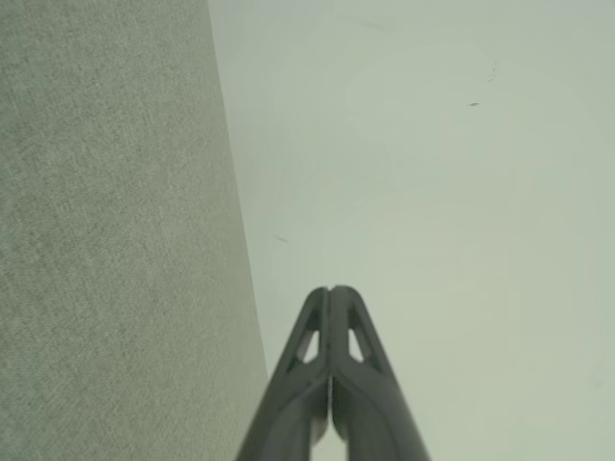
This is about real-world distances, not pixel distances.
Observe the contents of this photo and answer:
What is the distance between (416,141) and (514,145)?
10.3 cm

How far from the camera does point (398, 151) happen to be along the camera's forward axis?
52.0cm

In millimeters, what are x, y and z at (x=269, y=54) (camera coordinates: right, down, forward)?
(-39, -189, 528)

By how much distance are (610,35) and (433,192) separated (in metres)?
0.224

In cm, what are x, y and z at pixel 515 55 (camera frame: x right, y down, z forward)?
(20.9, -17.5, 47.7)

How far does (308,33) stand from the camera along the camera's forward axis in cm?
51.4

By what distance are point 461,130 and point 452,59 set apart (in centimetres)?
7.2

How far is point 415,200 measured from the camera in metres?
0.532

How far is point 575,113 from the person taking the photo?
48.2 cm

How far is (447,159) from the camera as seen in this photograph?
0.516 metres

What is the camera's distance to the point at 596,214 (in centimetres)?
50.7

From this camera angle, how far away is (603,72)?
1.535 ft

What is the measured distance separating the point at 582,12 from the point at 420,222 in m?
0.256

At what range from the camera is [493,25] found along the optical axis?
473 mm

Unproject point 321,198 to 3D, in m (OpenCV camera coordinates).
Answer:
(0.017, -0.037, 0.547)

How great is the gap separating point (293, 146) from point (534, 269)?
316 millimetres

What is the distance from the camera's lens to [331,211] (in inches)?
21.64
